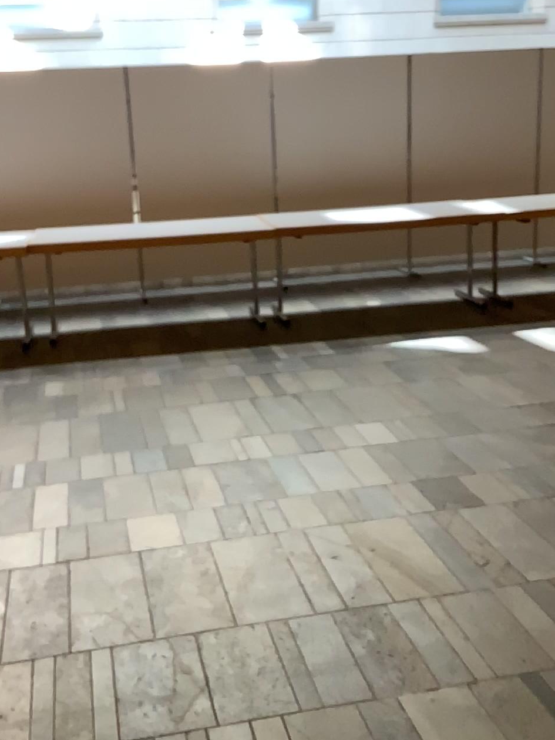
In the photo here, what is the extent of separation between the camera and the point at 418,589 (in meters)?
3.10

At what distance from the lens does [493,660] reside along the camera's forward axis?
8.91 feet

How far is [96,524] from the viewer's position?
3689mm

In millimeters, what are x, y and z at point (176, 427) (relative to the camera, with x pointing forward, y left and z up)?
(4747, 507, -288)

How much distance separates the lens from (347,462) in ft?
13.8

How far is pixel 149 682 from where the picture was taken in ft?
8.73

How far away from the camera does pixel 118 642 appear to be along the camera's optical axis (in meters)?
2.86

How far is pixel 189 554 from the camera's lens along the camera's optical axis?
3406 millimetres

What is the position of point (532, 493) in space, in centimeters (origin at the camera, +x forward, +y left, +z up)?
(380, -101, -49)

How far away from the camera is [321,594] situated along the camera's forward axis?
10.2 ft

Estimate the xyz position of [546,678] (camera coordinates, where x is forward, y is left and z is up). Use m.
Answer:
(2.63, -0.73, -0.83)

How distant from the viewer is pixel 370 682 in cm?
264

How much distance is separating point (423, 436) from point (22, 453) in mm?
1886
